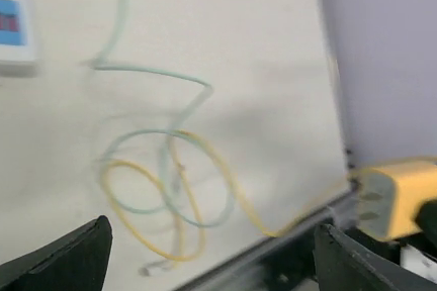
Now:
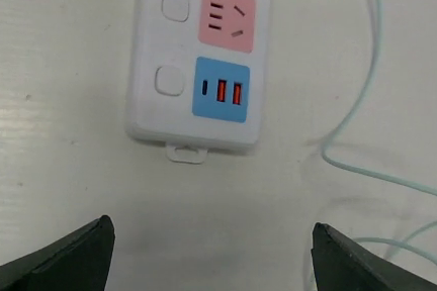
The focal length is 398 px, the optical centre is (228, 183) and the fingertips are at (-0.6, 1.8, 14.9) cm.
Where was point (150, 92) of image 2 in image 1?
out of view
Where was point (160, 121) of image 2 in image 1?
out of view
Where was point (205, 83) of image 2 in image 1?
out of view
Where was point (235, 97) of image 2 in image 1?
[11, 26]
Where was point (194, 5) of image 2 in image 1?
out of view
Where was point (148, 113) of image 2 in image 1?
out of view
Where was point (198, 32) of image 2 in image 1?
out of view
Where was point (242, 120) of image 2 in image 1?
[23, 44]
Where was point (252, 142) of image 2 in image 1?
[36, 59]
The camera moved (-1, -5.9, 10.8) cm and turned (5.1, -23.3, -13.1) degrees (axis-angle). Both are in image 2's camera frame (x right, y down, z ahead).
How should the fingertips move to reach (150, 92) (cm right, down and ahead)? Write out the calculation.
Match in image 1: out of view, so can't triangulate
Depth by eye ~ 21.4 cm
Right of the camera = (x - centre x) * depth / focal length = (150 - 228) * 21.4 / 398 = -4.2 cm
Down from the camera = (y - centre y) * depth / focal length = (92 - 183) * 21.4 / 398 = -4.9 cm
From the fingertips = (right, down, depth) - fingertips = (-4.2, -4.9, 21.4) - (-0.6, 1.8, 14.9) = (-3.6, -6.7, 6.5) cm
If I closed now, would that point be between the fingertips? no
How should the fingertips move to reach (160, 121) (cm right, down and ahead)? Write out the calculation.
Match in image 1: out of view, so can't triangulate
Depth by eye ~ 21.7 cm
Right of the camera = (x - centre x) * depth / focal length = (160 - 228) * 21.7 / 398 = -3.7 cm
Down from the camera = (y - centre y) * depth / focal length = (121 - 183) * 21.7 / 398 = -3.4 cm
From the fingertips = (right, down, depth) - fingertips = (-3.7, -3.4, 21.7) - (-0.6, 1.8, 14.9) = (-3.1, -5.2, 6.8) cm
If I closed now, would that point be between the fingertips? no
